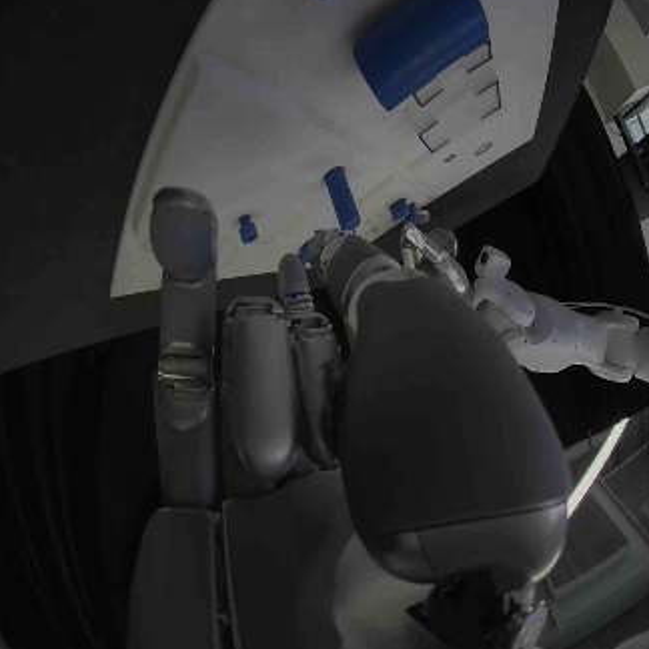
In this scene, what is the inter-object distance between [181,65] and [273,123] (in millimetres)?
52

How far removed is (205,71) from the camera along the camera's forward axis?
8.1 centimetres

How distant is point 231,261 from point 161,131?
180mm

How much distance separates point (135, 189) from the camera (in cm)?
12.8

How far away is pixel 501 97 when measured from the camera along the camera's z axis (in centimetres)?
16.8

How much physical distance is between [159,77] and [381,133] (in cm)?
15.2

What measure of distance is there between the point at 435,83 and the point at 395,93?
0.057 metres

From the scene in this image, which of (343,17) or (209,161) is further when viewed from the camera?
(209,161)

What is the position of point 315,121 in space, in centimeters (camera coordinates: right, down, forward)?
(-0.7, -9.1, 13.6)

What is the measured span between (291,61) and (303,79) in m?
0.014

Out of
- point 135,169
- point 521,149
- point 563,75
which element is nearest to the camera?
point 135,169

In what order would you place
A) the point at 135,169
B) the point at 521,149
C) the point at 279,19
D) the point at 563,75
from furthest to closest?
the point at 521,149
the point at 563,75
the point at 135,169
the point at 279,19

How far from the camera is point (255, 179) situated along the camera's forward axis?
0.156m

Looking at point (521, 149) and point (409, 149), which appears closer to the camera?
point (409, 149)

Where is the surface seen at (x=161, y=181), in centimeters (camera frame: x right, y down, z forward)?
(-8.4, -5.6, 11.7)

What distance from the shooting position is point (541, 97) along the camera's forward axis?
18.3cm

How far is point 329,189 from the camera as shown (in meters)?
0.185

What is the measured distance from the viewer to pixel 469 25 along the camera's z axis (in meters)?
0.073

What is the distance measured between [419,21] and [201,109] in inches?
3.73

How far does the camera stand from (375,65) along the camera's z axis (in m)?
0.093

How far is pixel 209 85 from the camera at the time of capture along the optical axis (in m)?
0.087

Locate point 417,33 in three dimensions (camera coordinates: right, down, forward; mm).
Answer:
(35, -95, 80)

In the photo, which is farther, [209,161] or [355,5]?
[209,161]
